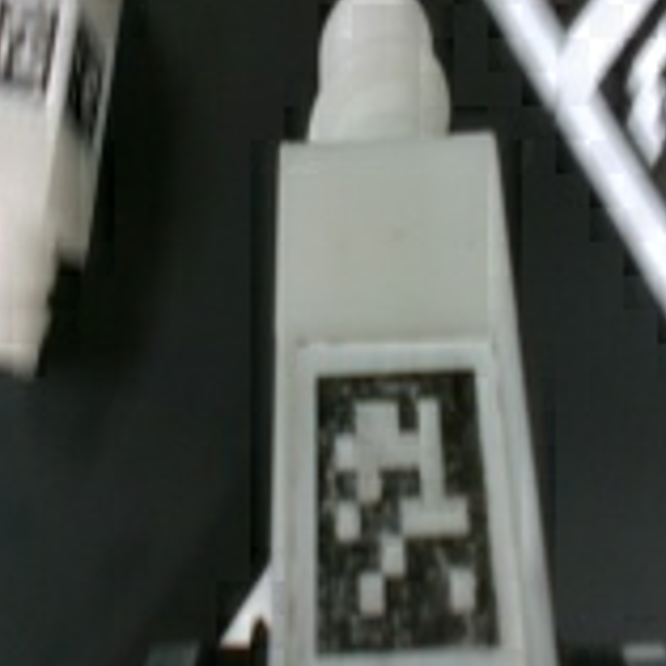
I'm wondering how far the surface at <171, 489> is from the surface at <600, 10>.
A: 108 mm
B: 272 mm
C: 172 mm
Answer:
C
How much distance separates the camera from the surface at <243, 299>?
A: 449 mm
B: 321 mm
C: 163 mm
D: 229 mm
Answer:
D
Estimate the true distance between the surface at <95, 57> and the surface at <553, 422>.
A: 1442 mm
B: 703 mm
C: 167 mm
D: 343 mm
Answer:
C
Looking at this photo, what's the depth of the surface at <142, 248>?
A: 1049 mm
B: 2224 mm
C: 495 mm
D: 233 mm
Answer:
D
